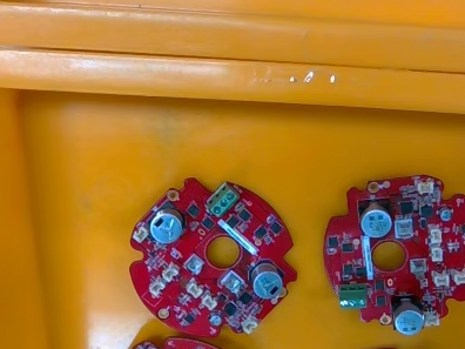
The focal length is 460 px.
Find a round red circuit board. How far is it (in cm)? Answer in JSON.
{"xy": [439, 249], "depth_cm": 25.5}
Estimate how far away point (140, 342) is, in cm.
28.5
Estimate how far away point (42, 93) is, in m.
0.239
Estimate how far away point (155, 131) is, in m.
0.246
